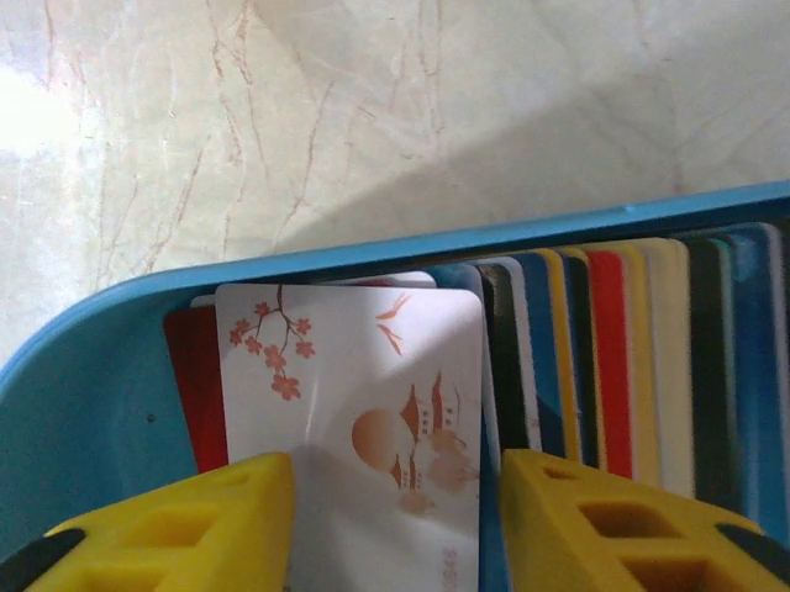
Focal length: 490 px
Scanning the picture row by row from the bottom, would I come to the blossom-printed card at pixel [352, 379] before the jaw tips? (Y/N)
N.
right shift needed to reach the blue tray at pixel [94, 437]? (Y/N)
N.
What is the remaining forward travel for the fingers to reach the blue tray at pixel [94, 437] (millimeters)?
~6 mm.
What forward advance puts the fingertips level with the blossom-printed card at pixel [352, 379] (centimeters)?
~0.6 cm.
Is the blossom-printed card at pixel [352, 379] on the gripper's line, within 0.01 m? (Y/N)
N.
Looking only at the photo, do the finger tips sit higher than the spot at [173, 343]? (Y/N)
N.
